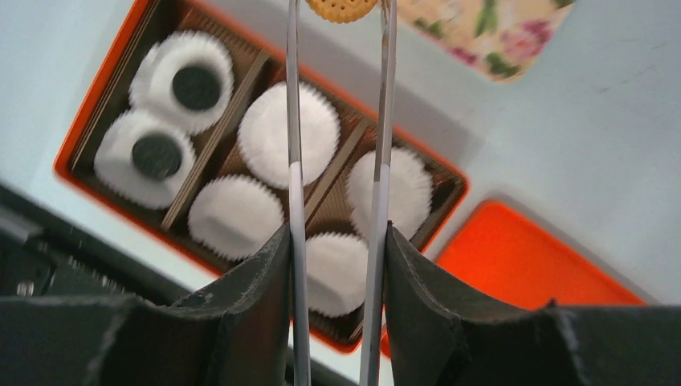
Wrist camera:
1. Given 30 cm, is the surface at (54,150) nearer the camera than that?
no
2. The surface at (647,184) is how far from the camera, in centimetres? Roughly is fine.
34 cm.
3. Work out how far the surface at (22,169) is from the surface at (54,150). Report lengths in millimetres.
That's roughly 41 mm.
